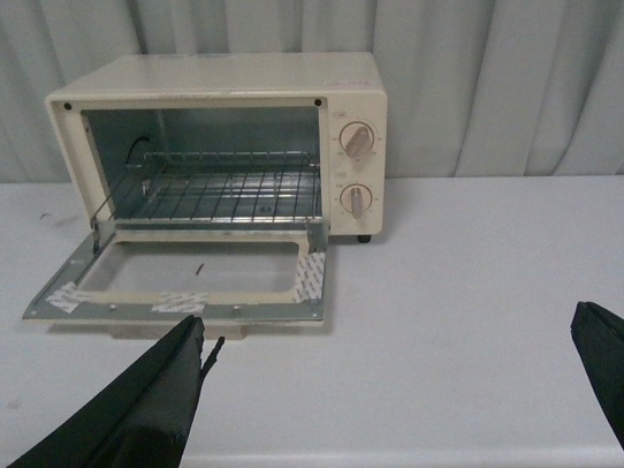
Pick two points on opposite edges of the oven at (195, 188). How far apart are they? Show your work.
True size ≈ 34.8 cm
Opposite edges: (75, 186), (382, 192)
Apparent size = √((382 − 75)² + (192 − 186)²) = 307 px
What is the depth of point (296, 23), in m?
0.605
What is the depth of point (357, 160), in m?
0.505
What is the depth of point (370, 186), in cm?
52.4
